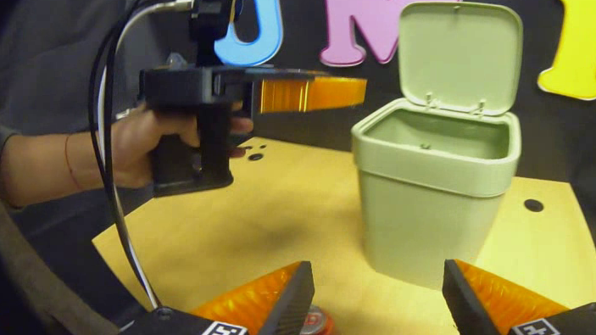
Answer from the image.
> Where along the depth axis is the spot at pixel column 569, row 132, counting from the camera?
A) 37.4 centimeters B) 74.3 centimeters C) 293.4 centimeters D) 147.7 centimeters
A
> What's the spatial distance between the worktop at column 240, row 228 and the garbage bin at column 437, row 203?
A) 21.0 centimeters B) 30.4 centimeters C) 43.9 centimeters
C
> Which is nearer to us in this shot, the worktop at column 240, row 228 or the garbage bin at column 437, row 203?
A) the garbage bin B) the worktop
A
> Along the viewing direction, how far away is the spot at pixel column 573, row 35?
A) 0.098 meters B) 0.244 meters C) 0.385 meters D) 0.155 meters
B
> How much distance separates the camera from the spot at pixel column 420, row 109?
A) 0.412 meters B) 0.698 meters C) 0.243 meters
A
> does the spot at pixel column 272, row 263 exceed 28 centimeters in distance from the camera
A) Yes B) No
A
